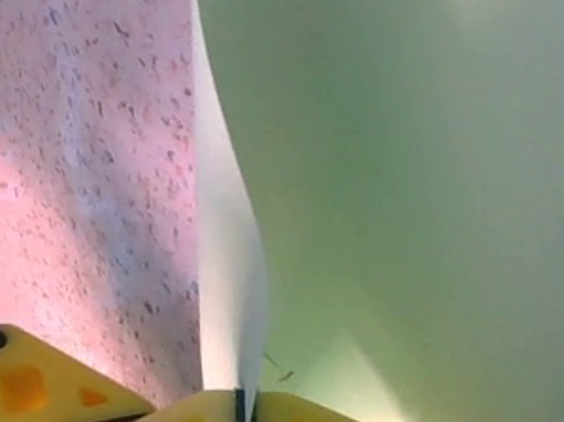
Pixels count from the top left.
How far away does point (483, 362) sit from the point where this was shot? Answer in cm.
~8 cm
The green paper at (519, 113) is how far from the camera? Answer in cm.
~7 cm
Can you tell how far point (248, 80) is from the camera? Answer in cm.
~11 cm
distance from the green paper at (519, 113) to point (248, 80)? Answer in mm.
~46 mm
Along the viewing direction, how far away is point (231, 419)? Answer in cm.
~8 cm
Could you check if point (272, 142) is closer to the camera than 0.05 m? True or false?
false
